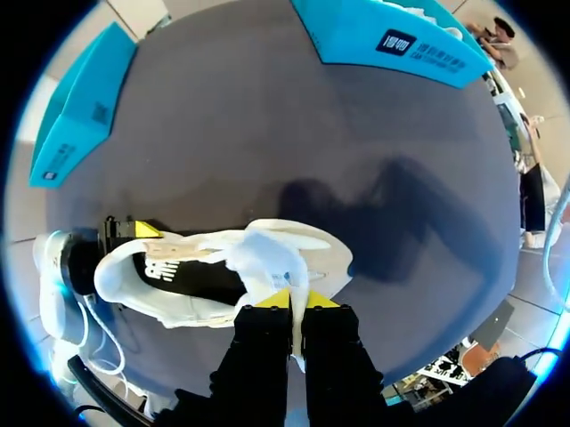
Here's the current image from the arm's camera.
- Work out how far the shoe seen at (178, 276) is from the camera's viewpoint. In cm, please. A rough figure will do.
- Approx. 18 cm
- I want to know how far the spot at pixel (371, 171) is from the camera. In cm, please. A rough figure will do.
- Approx. 23 cm
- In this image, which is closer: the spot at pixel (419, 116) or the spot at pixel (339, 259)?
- The spot at pixel (339, 259)
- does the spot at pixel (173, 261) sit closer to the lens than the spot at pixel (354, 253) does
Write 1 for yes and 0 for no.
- 1
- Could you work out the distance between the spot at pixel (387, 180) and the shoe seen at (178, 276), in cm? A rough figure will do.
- Approx. 30 cm
